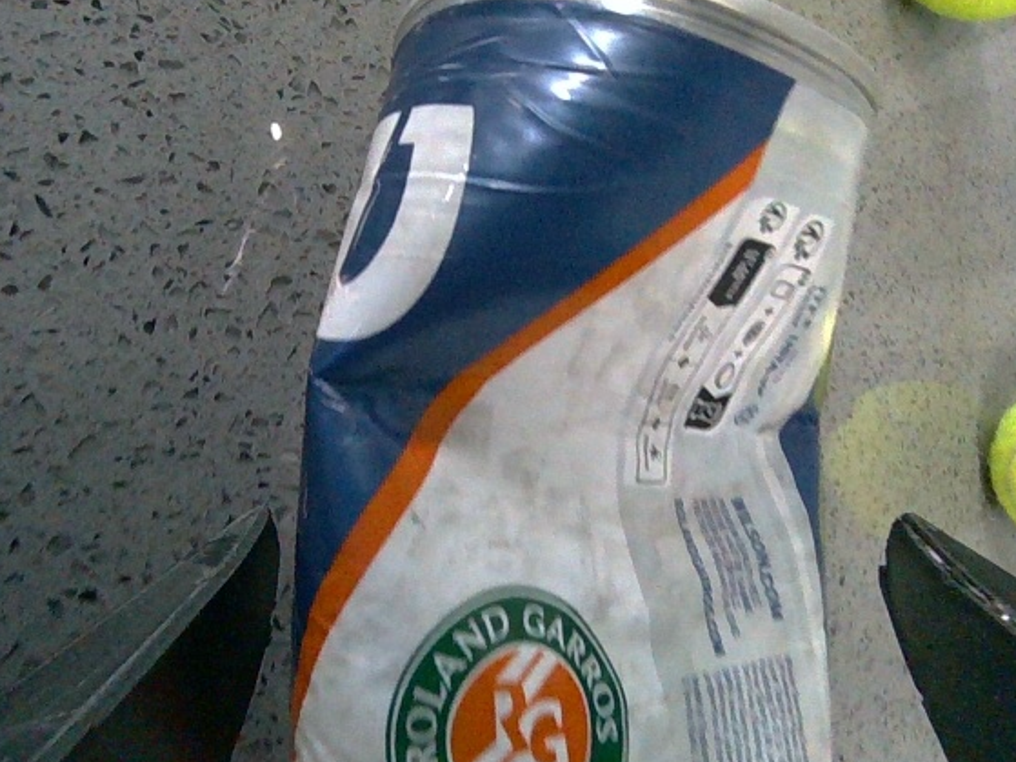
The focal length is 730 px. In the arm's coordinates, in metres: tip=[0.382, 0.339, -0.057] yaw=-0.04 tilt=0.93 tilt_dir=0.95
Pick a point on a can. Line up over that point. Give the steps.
Can: at (560, 582)
Spot straight below the gripper: (568, 531)
Gap right in the image ≈ -0.013 m
Gap up in the image ≈ -0.006 m
Image right, in the arm's axes = (cos(yaw), sin(yaw)) = (cos(-0.04), sin(-0.04)) = (0.999, -0.040)
Image up, in the arm's axes = (-sin(yaw), cos(yaw)) = (0.040, 0.999)
Move = gap right · image right + gap up · image up = -0.013 · (0.999, -0.040) + (-0.006) · (0.040, 0.999) = (-0.013, -0.005) m
New position = tip + move = (0.382, 0.339) + (-0.013, -0.005) = (0.369, 0.334) m
Distance to move = √((-0.013)² + (-0.005)²) = 0.014 m
Lined up before moving (within 0.02 m)? 0.014 < 0.02, so yes
